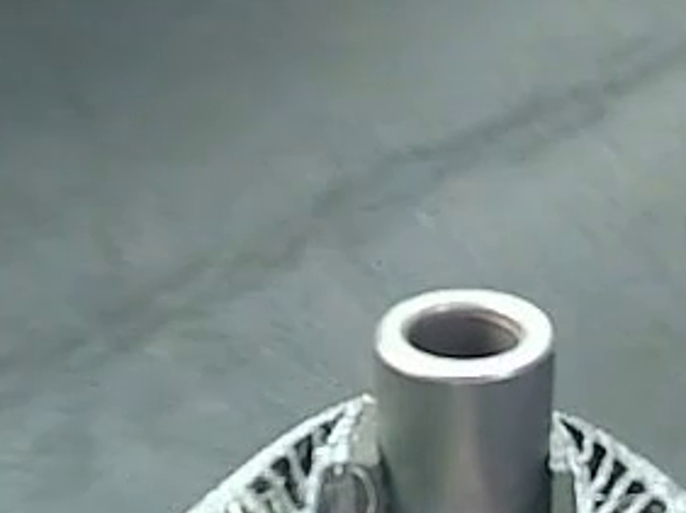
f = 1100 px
How far from the camera would you say the grey sleeve seen at 463,492 is? -> It's about 0.115m away.
How far from the camera would you say pixel 227,93 is? -> It's about 0.325m away.
How far from the camera would you say pixel 100,139 is? -> It's about 0.317m away.
How far from the camera would you say pixel 487,375 is? -> It's about 0.109m away.
How far from the camera would you say pixel 370,193 is? -> It's about 0.305m away.
